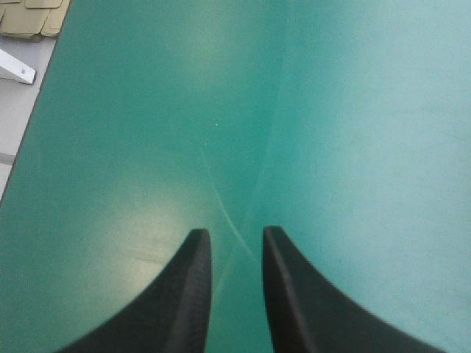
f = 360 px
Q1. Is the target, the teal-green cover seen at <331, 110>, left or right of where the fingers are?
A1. right

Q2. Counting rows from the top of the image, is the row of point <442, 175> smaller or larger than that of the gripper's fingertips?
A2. smaller

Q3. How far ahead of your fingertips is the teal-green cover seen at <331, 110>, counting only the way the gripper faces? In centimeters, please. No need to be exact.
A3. 13cm

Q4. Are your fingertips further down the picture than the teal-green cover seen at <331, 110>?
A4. yes

